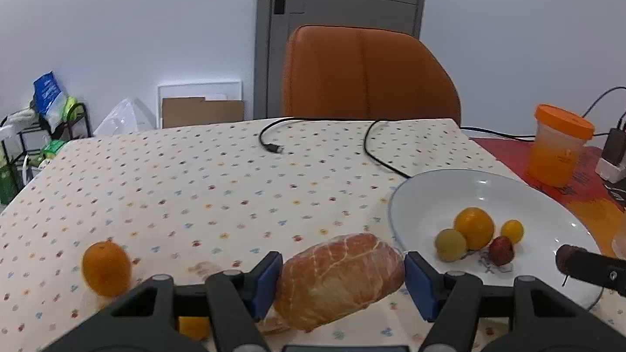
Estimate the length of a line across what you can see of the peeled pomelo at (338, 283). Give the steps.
Real span ≈ 3.2 cm
Edges: (321, 243), (351, 314)
Apparent span = √((351 − 321)² + (314 − 243)²) = 77 px
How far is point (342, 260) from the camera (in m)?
0.127
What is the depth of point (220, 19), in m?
1.392
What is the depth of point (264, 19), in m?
1.437
